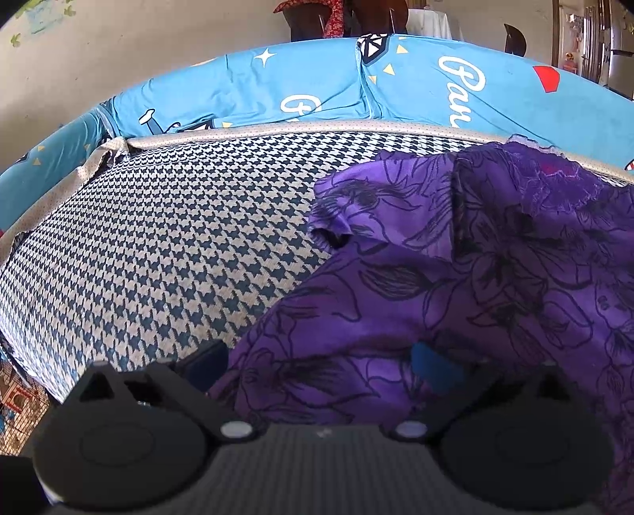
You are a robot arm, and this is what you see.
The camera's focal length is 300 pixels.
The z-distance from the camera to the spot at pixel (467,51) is 34.5 centimeters.
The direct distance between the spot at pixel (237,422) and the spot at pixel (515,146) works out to 40.7 centimeters.
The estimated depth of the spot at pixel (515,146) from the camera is 29.6 centimeters.
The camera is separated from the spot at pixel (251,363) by 17.2 centimeters.
